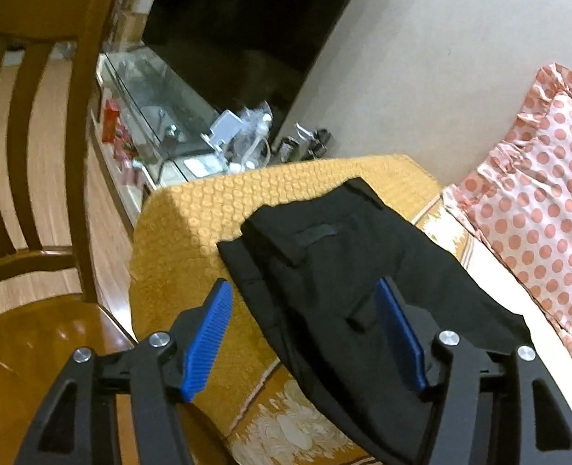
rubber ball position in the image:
not found
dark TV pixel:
259,5
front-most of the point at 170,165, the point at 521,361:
the point at 521,361
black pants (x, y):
329,263
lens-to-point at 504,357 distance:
6.2 cm
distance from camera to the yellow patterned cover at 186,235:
21.8 cm
